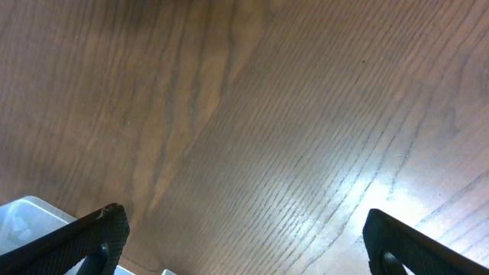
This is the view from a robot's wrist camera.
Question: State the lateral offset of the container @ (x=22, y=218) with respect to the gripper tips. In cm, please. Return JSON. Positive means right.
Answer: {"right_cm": -23.6}

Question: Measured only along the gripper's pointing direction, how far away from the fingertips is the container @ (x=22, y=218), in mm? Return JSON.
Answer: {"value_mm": 129}

